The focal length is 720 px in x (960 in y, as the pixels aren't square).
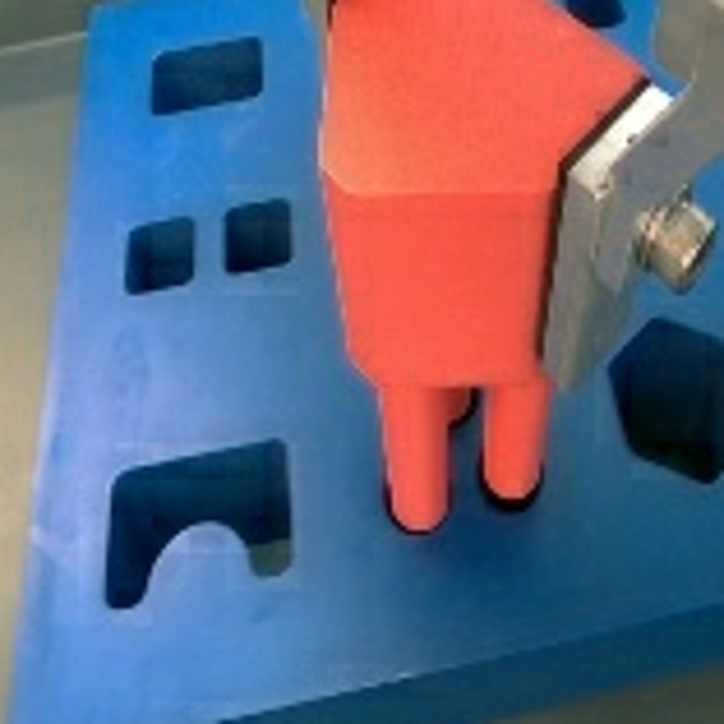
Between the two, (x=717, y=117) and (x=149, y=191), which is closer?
(x=717, y=117)

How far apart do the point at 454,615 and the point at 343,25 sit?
4.36 inches

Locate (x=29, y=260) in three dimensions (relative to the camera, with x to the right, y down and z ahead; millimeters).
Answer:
(-141, -32, 322)

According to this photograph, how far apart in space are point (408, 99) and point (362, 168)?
15mm

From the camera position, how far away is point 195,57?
0.30 metres

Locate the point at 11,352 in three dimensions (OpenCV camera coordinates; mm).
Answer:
(-139, -3, 301)

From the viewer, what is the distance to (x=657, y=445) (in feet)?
0.81

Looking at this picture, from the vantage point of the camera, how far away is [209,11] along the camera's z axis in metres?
0.30

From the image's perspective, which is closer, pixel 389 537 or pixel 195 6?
pixel 389 537

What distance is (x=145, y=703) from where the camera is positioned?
0.603 feet

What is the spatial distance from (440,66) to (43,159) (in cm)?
27.6

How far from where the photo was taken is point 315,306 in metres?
0.23

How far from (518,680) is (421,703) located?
0.03 m

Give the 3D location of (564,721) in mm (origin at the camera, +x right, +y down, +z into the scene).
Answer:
(63, 84, 216)

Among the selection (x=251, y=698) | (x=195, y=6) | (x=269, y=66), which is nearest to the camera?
(x=251, y=698)

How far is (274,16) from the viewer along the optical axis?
0.30 metres

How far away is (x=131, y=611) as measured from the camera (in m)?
0.20

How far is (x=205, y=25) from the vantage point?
0.982 feet

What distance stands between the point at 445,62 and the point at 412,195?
0.084ft

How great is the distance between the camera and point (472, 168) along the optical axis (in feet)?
0.38

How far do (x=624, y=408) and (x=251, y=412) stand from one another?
12.3cm

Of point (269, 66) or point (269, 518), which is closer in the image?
point (269, 518)

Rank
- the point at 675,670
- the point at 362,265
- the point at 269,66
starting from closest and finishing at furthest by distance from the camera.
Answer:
the point at 362,265 → the point at 675,670 → the point at 269,66
